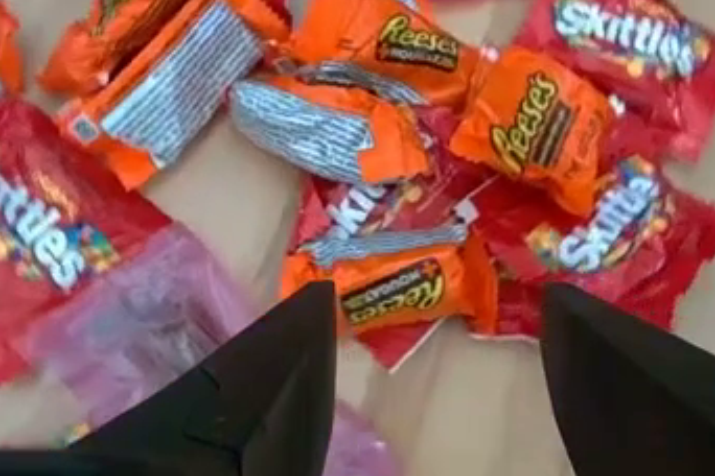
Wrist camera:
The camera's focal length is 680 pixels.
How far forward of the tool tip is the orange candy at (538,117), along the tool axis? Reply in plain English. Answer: The axial distance from the jaws to the orange candy at (538,117) is 14.1 cm.
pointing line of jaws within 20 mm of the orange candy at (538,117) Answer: No.
